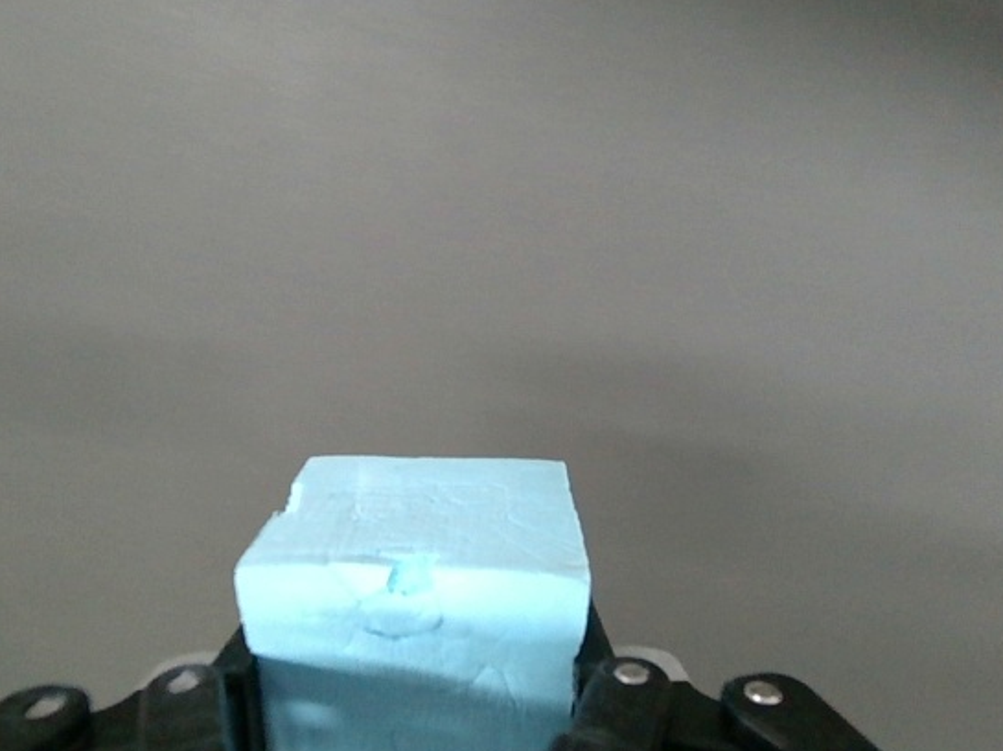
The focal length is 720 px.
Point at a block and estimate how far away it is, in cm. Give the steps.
Location: (415, 593)
Edge pixels: (245, 631), (582, 631)
Size in the image = 582 - 245 = 337 px
True size: about 5.7 cm
Distance from the camera = focal length * true size / size in the image = 720 * 5.7 / 337 = 12.2 cm
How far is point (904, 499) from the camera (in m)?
0.480
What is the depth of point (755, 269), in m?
0.441
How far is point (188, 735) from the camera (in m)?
0.099
